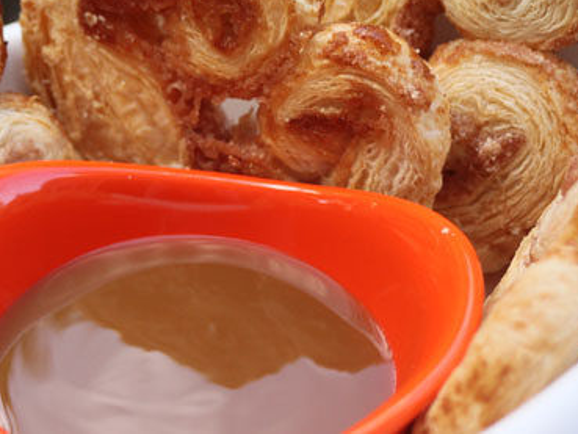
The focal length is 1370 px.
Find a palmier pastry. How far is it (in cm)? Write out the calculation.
Pixel: (508, 138)
Endpoints: (489, 271), (522, 46)
Apparent span = √((522 − 489)² + (271 − 46)²) = 227 px
True span ≈ 3.6 cm
Distance = focal length × true span / apparent span = 1370 × 3.6 / 227 = 21.7 cm
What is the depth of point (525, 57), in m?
0.215
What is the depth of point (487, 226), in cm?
22.1
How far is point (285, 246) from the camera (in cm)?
21.5
